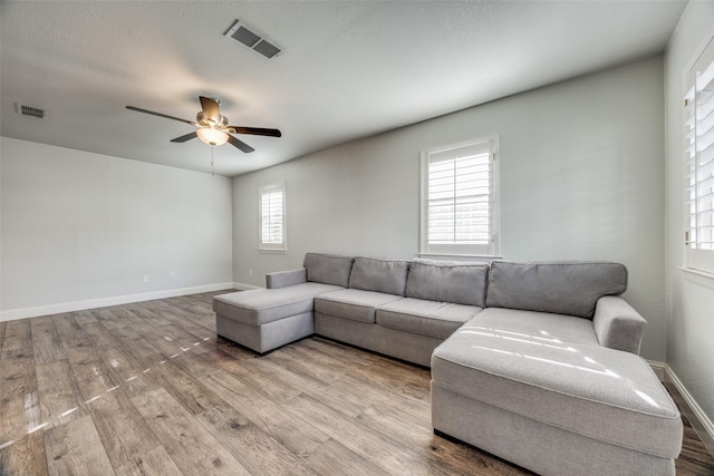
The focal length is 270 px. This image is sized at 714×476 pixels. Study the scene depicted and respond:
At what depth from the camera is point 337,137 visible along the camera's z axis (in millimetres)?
3814

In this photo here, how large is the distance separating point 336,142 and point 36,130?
3.80 m

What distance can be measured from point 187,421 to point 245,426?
0.37 meters

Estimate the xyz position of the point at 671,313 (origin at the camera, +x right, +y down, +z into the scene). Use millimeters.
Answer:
(2316, 559, 2021)

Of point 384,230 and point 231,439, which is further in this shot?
point 384,230

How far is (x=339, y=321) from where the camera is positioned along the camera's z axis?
9.43 ft

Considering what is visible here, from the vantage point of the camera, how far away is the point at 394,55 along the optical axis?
6.88ft

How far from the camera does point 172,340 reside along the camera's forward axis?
9.80 ft

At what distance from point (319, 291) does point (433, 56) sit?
2.57 meters

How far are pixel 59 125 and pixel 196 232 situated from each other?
8.61 feet

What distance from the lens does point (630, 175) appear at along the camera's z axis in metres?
2.21

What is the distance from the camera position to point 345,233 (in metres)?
4.07

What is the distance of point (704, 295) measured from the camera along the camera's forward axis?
153cm

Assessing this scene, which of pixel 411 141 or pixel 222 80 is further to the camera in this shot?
pixel 411 141

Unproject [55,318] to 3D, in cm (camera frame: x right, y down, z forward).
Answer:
(-419, 112, 381)

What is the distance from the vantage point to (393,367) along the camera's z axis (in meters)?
2.39

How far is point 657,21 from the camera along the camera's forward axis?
179cm

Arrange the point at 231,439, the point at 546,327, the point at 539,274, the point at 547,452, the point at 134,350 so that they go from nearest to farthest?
the point at 547,452 < the point at 231,439 < the point at 546,327 < the point at 539,274 < the point at 134,350

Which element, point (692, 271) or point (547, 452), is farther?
point (692, 271)

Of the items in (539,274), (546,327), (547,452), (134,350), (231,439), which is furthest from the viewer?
(134,350)

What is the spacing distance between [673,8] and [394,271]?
2755 millimetres

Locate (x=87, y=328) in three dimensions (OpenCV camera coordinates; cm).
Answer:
(-334, 112, 340)

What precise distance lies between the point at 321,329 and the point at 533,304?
2.05 m
